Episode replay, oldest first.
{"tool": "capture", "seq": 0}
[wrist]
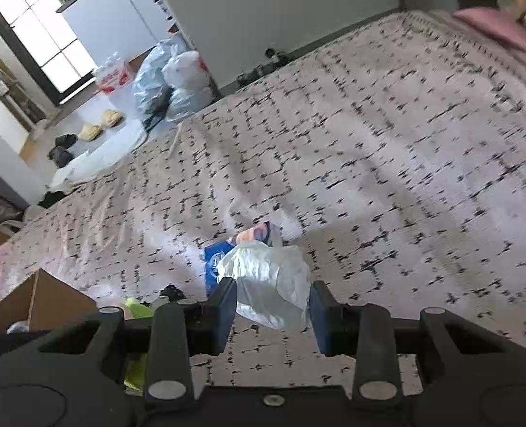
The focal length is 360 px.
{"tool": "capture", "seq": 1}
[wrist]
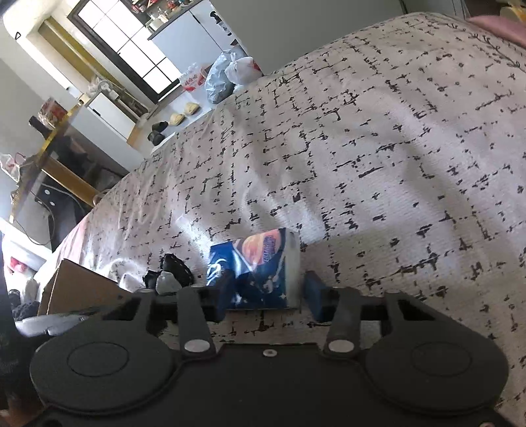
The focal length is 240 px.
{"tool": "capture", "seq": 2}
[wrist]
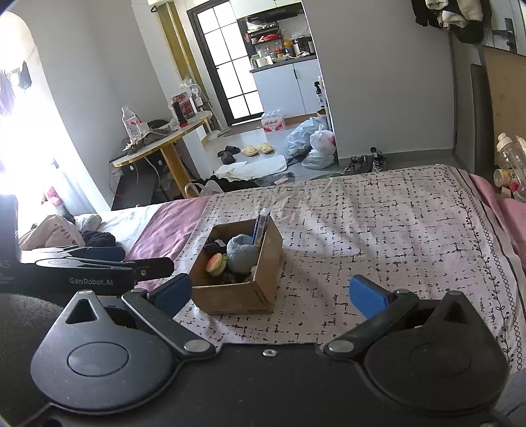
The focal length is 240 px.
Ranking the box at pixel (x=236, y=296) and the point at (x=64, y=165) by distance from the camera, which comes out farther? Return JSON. {"estimate": "point at (x=64, y=165)"}
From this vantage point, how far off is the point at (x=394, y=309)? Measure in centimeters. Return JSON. {"estimate_cm": 7.2}
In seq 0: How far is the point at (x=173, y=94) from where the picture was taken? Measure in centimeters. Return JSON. {"estimate_cm": 153.3}
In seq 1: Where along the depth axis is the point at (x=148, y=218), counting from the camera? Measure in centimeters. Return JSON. {"estimate_cm": 33.0}
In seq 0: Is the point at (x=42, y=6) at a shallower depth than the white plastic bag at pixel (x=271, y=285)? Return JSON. {"estimate": false}
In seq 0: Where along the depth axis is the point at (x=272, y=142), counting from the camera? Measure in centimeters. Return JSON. {"estimate_cm": 43.9}
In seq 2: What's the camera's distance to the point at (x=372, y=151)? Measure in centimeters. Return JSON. {"estimate_cm": 160.5}
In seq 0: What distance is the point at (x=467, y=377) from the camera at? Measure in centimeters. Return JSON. {"estimate_cm": 5.5}
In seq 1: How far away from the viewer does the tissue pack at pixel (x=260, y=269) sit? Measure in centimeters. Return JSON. {"estimate_cm": 14.1}
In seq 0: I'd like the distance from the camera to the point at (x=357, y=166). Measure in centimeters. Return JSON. {"estimate_cm": 35.3}
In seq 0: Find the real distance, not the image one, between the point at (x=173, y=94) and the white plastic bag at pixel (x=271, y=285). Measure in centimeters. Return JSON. {"estimate_cm": 156.1}
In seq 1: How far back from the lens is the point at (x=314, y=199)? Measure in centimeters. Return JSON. {"estimate_cm": 19.5}
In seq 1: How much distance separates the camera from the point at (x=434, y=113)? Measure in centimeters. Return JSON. {"estimate_cm": 16.2}
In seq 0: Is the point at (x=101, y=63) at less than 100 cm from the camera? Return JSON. {"estimate": false}
